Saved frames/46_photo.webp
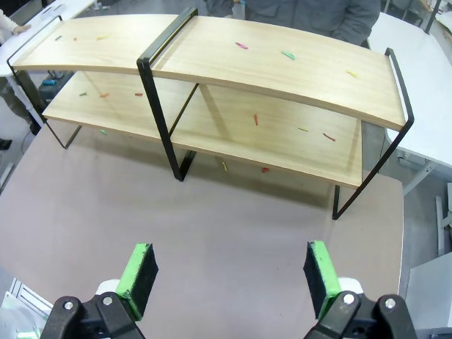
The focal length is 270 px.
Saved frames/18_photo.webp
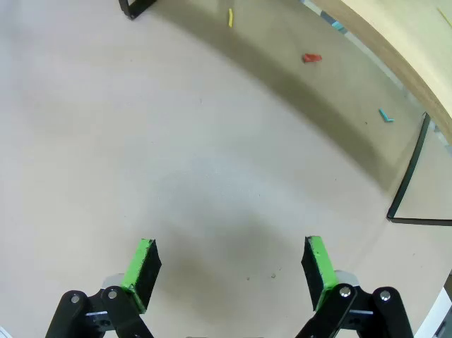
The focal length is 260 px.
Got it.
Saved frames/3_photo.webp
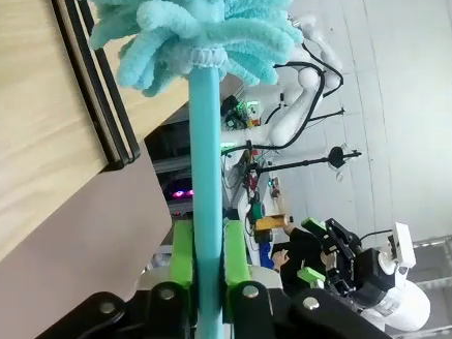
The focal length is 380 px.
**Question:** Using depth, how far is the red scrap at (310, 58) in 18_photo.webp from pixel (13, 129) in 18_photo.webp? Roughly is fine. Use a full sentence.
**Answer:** The red scrap at (310, 58) in 18_photo.webp and pixel (13, 129) in 18_photo.webp are 37 centimeters apart.

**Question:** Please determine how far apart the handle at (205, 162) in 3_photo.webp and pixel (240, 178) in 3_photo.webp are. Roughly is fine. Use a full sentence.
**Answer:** The vector from the handle at (205, 162) in 3_photo.webp to pixel (240, 178) in 3_photo.webp has a length of 219 centimeters.

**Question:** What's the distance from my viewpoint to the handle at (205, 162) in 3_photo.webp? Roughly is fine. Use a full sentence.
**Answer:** The picture puts the handle at (205, 162) in 3_photo.webp at a depth of 13 centimeters.

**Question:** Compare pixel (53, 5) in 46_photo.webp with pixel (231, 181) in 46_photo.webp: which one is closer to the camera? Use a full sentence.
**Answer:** Depth-wise, of pixel (53, 5) in 46_photo.webp and pixel (231, 181) in 46_photo.webp, the nearer is pixel (231, 181) in 46_photo.webp.

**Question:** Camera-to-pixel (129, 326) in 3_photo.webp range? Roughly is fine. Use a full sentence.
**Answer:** The depth of pixel (129, 326) in 3_photo.webp is 10 centimeters.

